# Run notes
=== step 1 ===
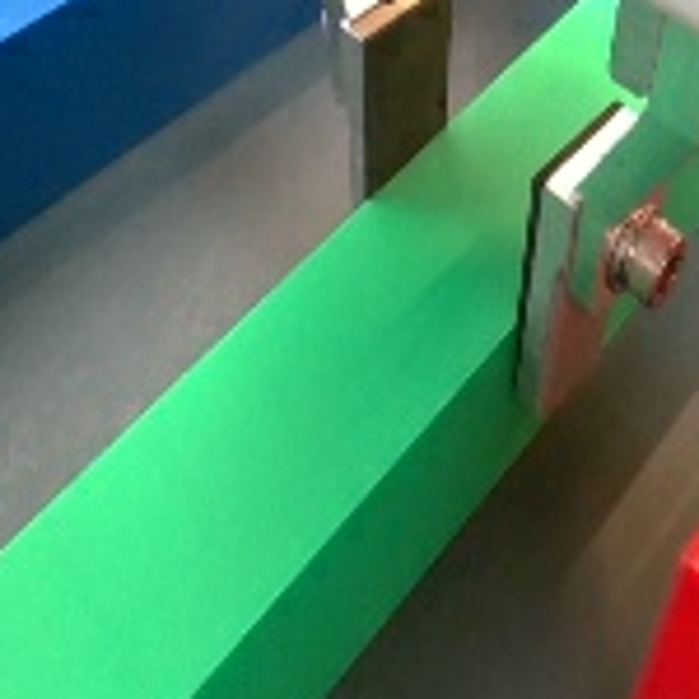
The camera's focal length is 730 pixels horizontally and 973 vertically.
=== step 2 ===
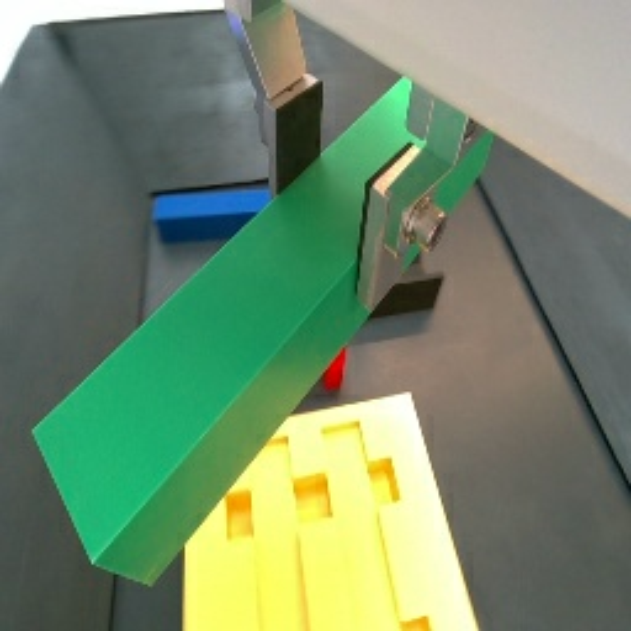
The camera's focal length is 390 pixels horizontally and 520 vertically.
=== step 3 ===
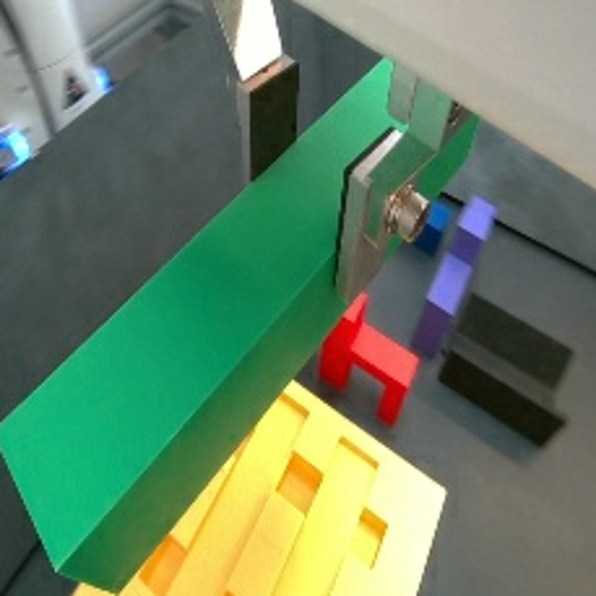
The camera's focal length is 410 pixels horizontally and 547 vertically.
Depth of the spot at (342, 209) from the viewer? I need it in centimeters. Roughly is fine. 14 cm
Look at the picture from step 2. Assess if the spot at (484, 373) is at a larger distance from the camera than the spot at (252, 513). Yes
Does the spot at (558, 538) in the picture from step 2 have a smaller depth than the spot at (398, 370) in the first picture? No
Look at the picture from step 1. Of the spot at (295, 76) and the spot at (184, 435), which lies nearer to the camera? The spot at (184, 435)
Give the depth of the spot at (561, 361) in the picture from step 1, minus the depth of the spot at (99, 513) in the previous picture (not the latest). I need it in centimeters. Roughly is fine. 3 cm
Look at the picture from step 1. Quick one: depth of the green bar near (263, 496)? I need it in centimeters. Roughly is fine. 13 cm
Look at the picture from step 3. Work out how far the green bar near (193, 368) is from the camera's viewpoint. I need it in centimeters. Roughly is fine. 13 cm
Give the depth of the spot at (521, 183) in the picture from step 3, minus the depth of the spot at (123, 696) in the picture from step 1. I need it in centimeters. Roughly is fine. 46 cm
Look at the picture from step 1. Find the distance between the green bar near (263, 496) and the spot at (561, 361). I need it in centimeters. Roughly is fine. 6 cm
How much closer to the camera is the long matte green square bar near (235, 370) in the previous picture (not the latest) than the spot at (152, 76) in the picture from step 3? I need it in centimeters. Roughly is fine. 34 cm
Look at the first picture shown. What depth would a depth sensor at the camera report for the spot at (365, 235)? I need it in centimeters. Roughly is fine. 16 cm
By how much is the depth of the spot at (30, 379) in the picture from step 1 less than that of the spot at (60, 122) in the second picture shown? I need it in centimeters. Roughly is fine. 33 cm
